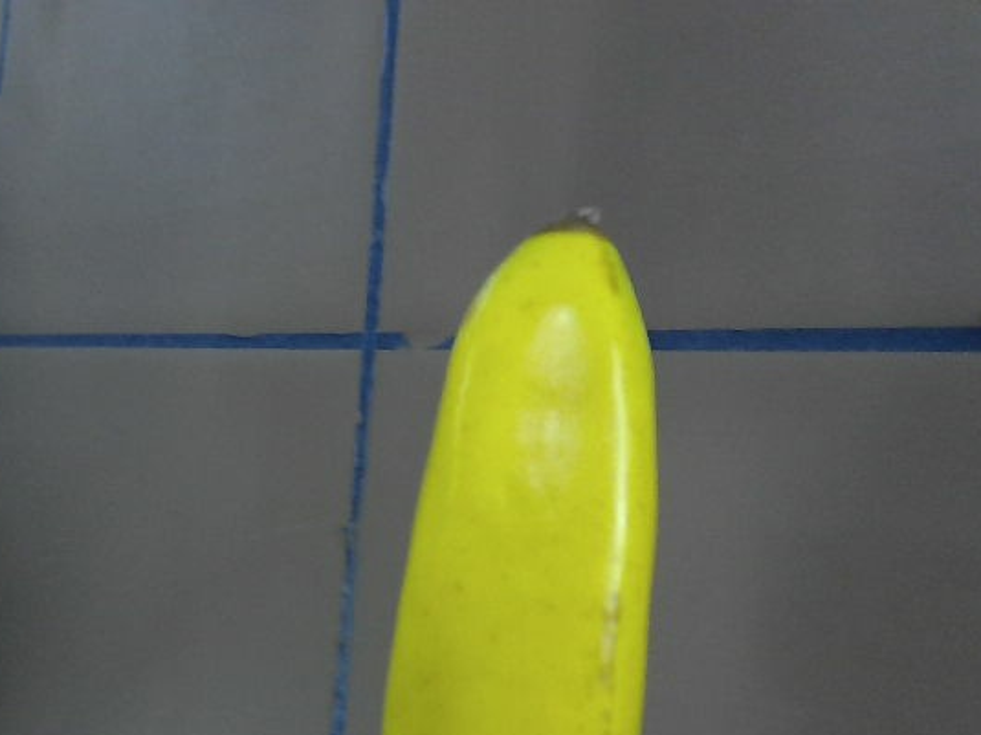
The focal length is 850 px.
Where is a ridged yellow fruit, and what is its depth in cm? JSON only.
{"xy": [516, 673], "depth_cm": 12.7}
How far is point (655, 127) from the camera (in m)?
0.410
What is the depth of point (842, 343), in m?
0.360
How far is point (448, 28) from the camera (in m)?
0.478
